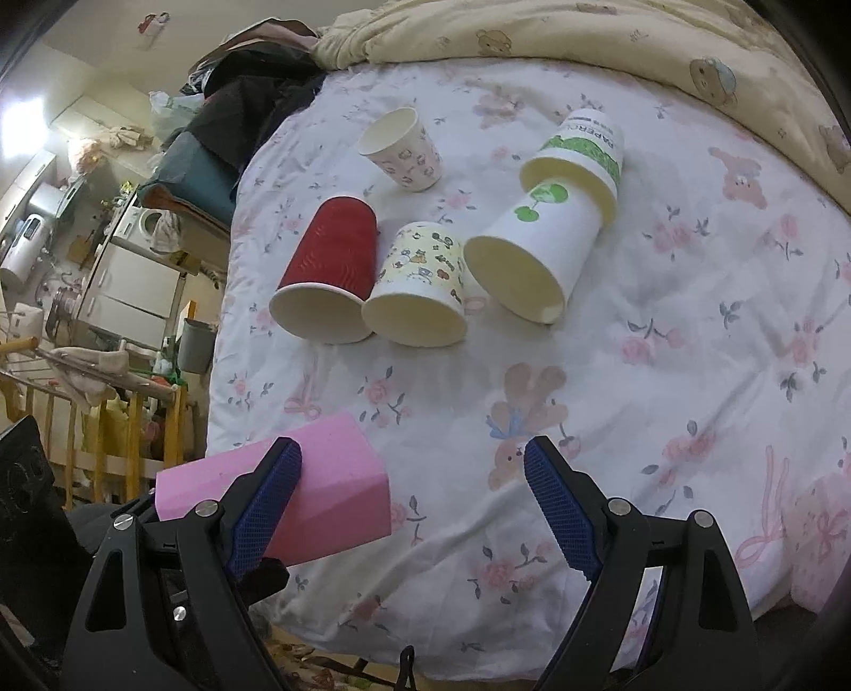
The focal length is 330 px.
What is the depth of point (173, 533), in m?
0.060
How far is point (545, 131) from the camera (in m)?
0.243
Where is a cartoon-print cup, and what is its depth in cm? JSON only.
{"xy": [415, 305], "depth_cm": 19.7}
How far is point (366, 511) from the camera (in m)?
0.123
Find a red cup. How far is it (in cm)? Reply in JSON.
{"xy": [326, 284], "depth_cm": 21.7}
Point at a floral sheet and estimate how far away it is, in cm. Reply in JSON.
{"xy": [692, 375], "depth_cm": 13.7}
